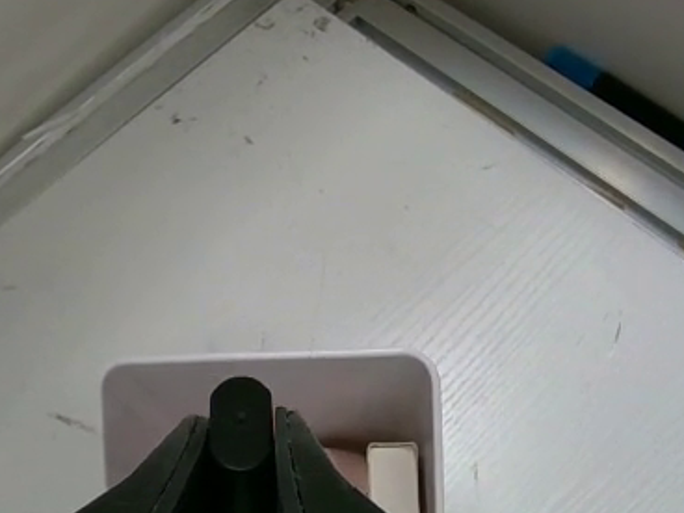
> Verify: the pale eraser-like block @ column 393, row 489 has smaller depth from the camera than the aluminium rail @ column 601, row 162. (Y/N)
Y.
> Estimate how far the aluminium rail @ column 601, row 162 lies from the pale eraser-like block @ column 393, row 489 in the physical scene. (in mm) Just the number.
246
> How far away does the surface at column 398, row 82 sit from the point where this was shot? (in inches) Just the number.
16.5
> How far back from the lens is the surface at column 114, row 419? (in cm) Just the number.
20.5
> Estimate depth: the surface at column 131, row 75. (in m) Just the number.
0.438
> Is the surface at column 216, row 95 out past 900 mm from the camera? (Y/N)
N.
